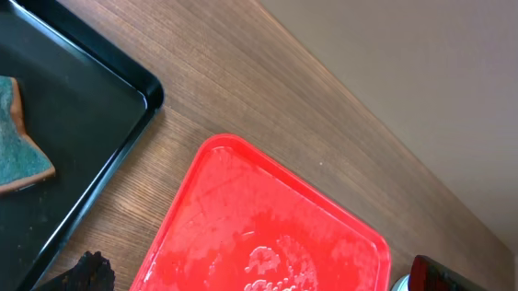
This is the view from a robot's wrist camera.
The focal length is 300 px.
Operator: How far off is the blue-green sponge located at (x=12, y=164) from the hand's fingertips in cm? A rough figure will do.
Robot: 25 cm
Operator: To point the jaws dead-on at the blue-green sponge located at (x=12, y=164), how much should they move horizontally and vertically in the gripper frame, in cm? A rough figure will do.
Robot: left: 20 cm, then down: 3 cm
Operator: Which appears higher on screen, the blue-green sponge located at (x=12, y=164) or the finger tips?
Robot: the blue-green sponge located at (x=12, y=164)
